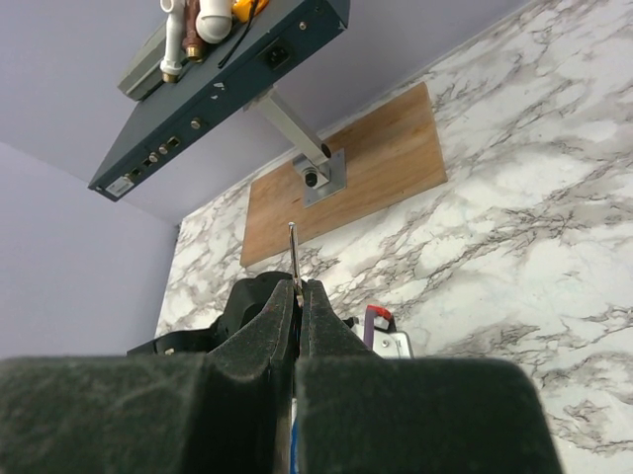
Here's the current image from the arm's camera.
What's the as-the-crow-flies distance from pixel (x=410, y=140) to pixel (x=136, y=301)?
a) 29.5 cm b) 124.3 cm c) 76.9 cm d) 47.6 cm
c)
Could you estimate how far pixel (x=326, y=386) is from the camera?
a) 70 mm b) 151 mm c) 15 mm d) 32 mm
d)
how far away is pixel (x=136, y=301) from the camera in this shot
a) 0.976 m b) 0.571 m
a)
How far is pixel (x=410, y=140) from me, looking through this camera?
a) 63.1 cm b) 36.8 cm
a)
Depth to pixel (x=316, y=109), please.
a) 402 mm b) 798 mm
b)
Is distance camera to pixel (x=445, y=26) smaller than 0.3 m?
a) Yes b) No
b)
